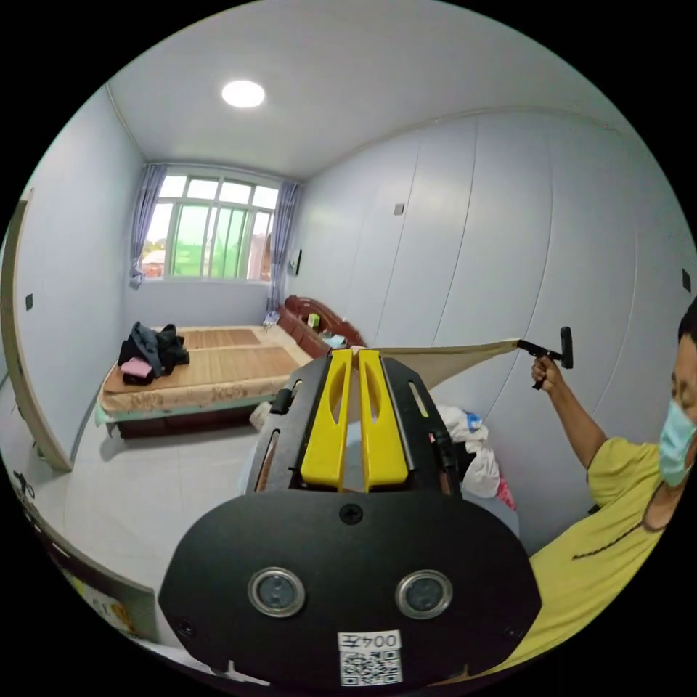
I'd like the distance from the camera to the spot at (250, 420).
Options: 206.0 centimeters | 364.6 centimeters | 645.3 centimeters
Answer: 206.0 centimeters
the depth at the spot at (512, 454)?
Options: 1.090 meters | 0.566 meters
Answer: 1.090 meters
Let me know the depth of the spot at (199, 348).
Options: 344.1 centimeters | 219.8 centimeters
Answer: 219.8 centimeters
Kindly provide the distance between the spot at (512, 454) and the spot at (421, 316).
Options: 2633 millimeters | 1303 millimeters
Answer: 1303 millimeters
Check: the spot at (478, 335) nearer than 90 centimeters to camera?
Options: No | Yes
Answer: No
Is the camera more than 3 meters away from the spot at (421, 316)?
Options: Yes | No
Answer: No
